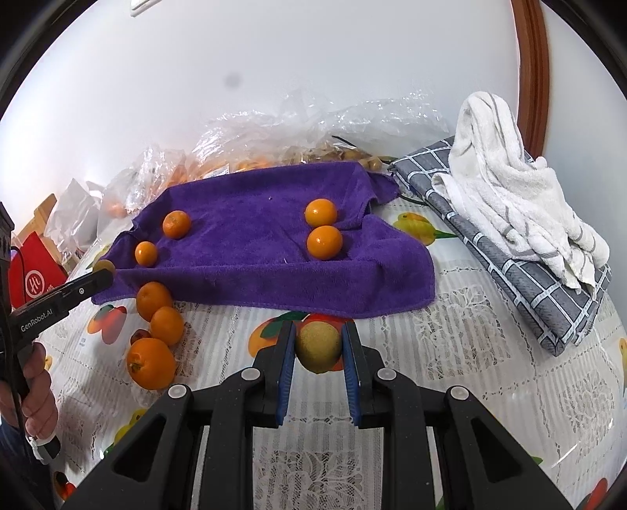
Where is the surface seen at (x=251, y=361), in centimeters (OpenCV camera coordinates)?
(-5.0, 7.1, 16.6)

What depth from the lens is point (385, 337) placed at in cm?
16.9

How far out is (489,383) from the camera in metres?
0.126

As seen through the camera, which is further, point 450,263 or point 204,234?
point 204,234

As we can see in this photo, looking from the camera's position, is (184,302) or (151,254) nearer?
(184,302)

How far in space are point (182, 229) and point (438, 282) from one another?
0.302 metres

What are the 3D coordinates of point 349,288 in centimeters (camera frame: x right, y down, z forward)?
(2.3, 1.6, 17.7)

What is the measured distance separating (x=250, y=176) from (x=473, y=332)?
34.1cm

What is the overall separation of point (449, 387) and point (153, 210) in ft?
1.411

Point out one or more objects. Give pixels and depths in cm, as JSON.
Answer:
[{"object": "tablecloth", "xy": [451, 353], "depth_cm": 15.0}, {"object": "yellow-green fruit", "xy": [318, 346], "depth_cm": 10.2}]

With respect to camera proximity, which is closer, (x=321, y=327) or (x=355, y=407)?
(x=355, y=407)

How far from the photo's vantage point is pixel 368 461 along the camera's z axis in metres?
0.108

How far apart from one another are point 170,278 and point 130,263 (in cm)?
13.0

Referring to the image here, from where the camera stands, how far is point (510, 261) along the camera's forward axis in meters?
0.163

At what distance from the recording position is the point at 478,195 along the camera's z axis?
0.206 meters

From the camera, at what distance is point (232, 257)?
24.5cm

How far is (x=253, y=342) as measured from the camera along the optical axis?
17.8cm

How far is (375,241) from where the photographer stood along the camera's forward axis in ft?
0.610
